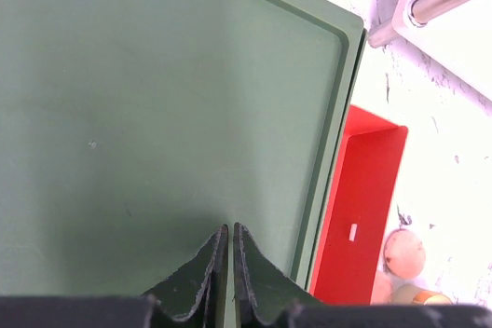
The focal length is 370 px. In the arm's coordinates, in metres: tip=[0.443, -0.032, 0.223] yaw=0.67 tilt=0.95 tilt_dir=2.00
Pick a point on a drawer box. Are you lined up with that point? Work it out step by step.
Drawer box: pixel (358, 210)
Spot straight below the gripper: (227, 233)
Offset right in the picture ≈ 0.160 m
Offset up in the picture ≈ 0.004 m
Picture right, in the arm's axes = (cos(yaw), sin(yaw)) = (cos(0.67), sin(0.67)) = (0.784, 0.621)
Picture up, in the arm's axes = (-sin(yaw), cos(yaw)) = (-0.621, 0.784)
Move = offset right × picture right + offset up × picture up = 0.160 × (0.784, 0.621) + 0.004 × (-0.621, 0.784) = (0.123, 0.102) m
Target = tip + move = (0.443, -0.032) + (0.123, 0.102) = (0.566, 0.070) m
Length of the move = √(0.123² + 0.102²) = 0.160 m
Lined up (within 0.02 m)? 0.160 ≥ 0.02, so no
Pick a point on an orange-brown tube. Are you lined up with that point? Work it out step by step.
Orange-brown tube: pixel (421, 294)
Spot straight below the gripper: (227, 233)
Offset right in the picture ≈ 0.300 m
Offset up in the picture ≈ -0.100 m
Picture right, in the arm's axes = (cos(yaw), sin(yaw)) = (cos(0.67), sin(0.67)) = (0.784, 0.621)
Picture up, in the arm's axes = (-sin(yaw), cos(yaw)) = (-0.621, 0.784)
Move = offset right × picture right + offset up × picture up = 0.300 × (0.784, 0.621) + (-0.100) × (-0.621, 0.784) = (0.297, 0.108) m
Target = tip + move = (0.443, -0.032) + (0.297, 0.108) = (0.740, 0.076) m
Length of the move = √(0.297² + 0.108²) = 0.316 m
Lined up (within 0.02 m)? 0.316 ≥ 0.02, so no
